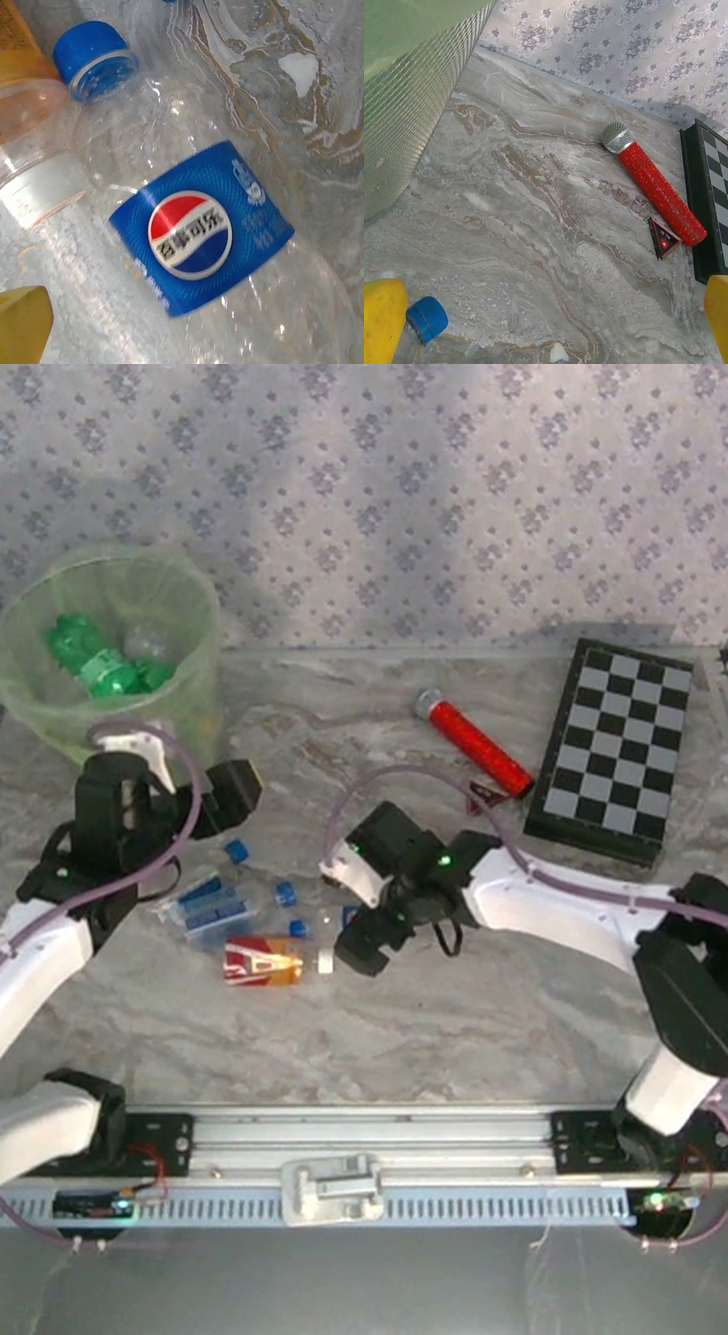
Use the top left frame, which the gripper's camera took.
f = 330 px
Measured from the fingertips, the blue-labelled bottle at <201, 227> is 2.2 cm away.
